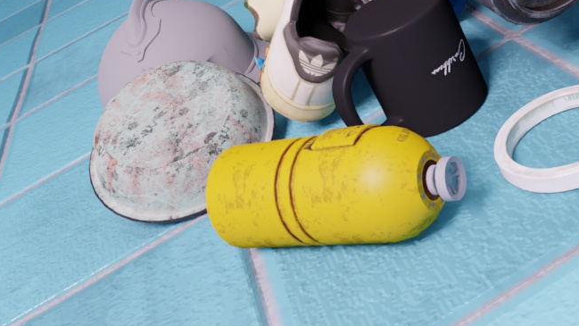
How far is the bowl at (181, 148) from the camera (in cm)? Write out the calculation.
Opposite edges: (93, 136), (273, 136)
True size ≈ 14.5 cm
Apparent size = 273 - 93 = 180 px
Focal length ≈ 820 px
Depth = focal length × true size / apparent size = 820 × 14.5 / 180 = 66.1 cm
